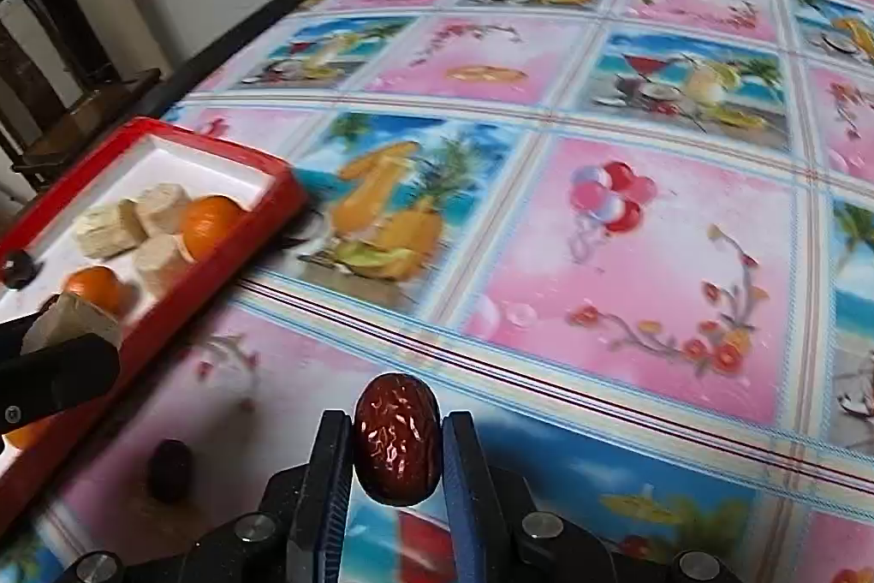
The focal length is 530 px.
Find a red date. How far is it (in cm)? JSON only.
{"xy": [395, 437], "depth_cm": 11.5}
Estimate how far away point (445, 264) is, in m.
0.225
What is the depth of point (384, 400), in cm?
12.1
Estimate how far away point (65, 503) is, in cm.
19.4
